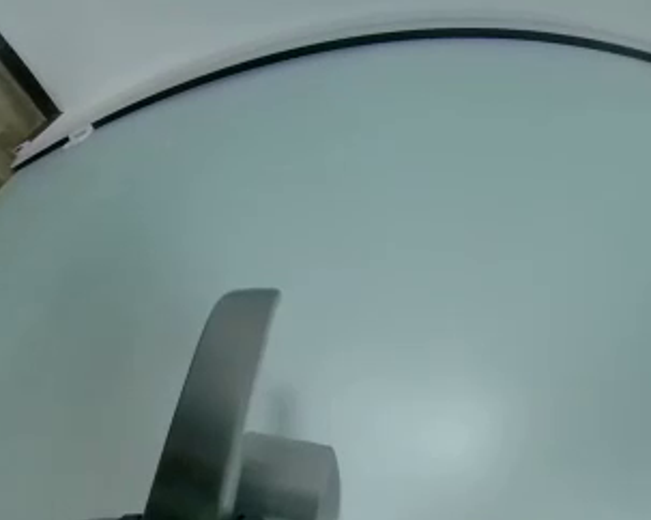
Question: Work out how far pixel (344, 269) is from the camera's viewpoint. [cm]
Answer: Approx. 24.2 cm

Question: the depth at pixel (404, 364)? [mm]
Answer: Approx. 188 mm

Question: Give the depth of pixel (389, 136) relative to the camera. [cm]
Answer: Approx. 36.8 cm

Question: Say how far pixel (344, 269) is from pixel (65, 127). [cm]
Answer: Approx. 91.6 cm

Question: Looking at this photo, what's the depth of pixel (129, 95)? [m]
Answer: Approx. 0.714 m

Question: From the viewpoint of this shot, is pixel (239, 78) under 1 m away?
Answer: Yes

